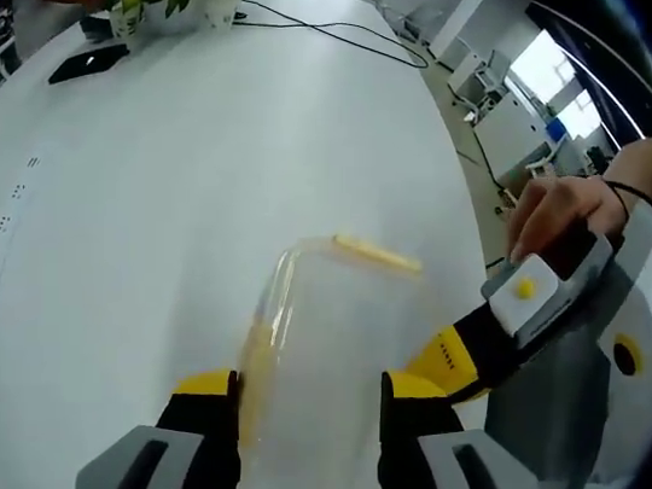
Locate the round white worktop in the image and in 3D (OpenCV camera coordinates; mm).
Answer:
(172, 175), at (-139, -65, 197)

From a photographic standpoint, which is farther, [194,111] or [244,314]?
[194,111]

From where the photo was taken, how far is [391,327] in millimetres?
216

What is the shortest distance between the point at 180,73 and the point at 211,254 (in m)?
0.283

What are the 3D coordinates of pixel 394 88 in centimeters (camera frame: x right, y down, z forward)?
(13.3, -29.8, 41.1)

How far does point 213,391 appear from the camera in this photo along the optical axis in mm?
72

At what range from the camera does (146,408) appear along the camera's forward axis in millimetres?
121

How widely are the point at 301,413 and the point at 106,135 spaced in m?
0.337

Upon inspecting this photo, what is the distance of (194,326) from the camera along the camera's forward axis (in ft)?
0.525

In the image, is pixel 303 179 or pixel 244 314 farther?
pixel 303 179

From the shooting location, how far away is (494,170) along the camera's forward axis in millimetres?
2076

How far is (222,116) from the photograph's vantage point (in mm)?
244

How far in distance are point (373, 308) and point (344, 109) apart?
26.5cm

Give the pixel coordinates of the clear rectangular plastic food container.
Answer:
(321, 368)

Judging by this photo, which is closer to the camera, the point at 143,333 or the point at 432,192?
the point at 143,333

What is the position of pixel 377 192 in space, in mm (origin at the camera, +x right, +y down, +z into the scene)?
(56, -57, 273)

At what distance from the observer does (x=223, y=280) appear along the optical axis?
18.1 centimetres

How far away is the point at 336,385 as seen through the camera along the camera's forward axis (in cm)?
17.9

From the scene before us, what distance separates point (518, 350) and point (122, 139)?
1.261 ft
